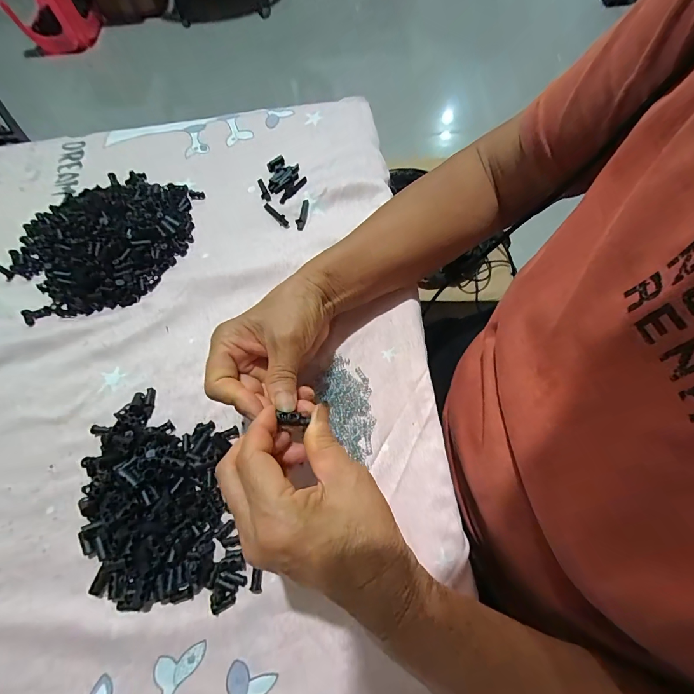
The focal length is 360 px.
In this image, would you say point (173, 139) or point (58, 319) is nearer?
point (58, 319)

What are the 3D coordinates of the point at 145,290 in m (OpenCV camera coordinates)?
(-0.206, -0.058, 0.366)

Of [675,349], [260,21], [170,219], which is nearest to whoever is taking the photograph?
[675,349]

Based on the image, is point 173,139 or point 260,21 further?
point 260,21

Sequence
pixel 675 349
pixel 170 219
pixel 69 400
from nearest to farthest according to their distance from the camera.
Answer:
pixel 675 349 → pixel 69 400 → pixel 170 219

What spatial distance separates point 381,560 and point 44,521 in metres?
0.29

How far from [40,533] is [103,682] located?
0.12m

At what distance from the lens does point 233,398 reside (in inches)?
9.67

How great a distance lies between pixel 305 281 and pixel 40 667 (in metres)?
0.34

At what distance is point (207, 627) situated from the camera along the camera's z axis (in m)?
0.26

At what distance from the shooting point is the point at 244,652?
0.846ft

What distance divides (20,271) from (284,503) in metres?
0.40

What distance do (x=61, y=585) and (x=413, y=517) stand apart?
0.908ft

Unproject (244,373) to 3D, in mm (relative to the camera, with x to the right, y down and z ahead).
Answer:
(-77, 20, 270)

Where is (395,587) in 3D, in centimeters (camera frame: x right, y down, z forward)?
(2.6, 12.7, 18.9)

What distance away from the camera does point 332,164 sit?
0.42 meters

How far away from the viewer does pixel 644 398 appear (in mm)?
183

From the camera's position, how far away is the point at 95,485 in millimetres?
292

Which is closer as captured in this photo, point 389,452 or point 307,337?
point 307,337

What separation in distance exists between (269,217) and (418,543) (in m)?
0.35

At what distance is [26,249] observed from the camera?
1.278 feet

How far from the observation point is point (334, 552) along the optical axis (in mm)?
187

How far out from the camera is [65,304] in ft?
1.19
